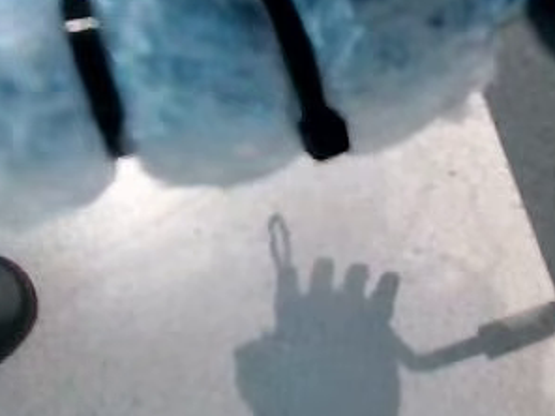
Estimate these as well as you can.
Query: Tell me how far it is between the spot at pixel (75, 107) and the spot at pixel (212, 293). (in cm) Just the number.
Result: 30.6
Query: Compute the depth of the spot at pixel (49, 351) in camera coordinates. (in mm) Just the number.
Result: 385
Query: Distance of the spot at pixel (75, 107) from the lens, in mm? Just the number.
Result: 95
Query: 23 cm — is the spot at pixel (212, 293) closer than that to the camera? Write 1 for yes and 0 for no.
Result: 0
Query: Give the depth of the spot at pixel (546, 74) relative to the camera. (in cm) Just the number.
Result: 43.5
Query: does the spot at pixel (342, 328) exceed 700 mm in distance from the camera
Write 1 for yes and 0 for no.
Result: 0
